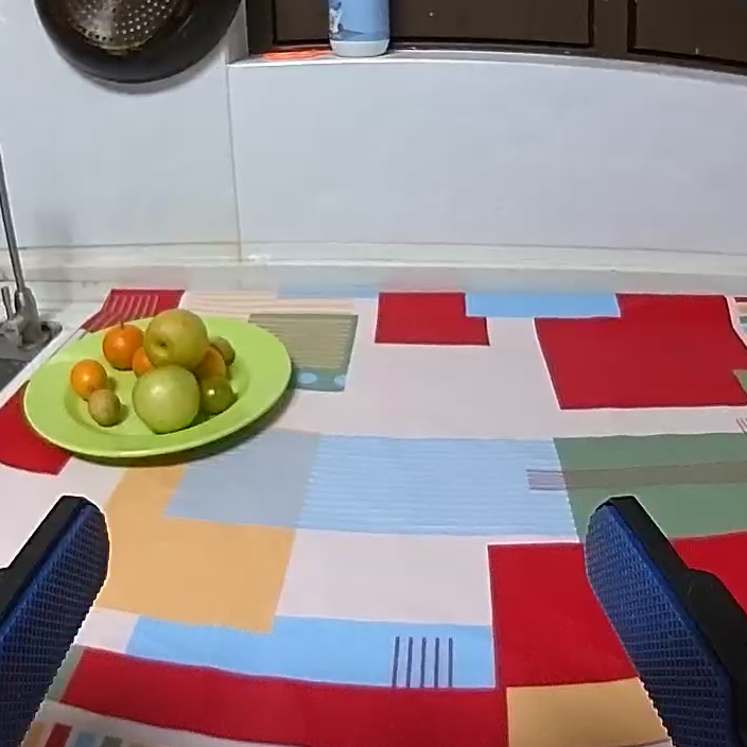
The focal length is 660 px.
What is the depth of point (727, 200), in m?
0.61
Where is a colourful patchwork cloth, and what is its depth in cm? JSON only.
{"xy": [346, 673], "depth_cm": 28.5}
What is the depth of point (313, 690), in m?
0.28
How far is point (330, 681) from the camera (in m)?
0.28
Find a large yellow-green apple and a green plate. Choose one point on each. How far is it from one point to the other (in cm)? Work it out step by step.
Large yellow-green apple: at (175, 337), depth: about 47.7 cm
Green plate: at (57, 415), depth: about 47.4 cm
Gap across the image: about 11.7 cm
Depth gap = 47.7 - 47.4 = 0.3 cm
Total distance = sqrt(gap across the image^2 + depth gap^2) = sqrt(11.7^2 + 0.3^2) = 11.7 cm
